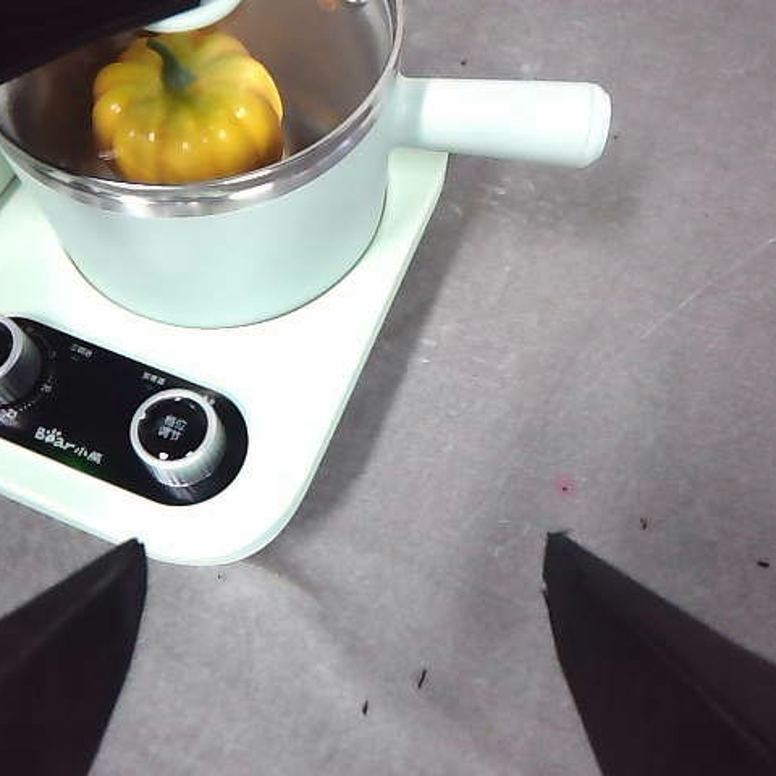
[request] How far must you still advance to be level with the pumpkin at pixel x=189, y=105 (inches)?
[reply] about 8.6 inches
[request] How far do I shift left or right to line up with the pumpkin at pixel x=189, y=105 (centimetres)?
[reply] 6.3 centimetres to the left
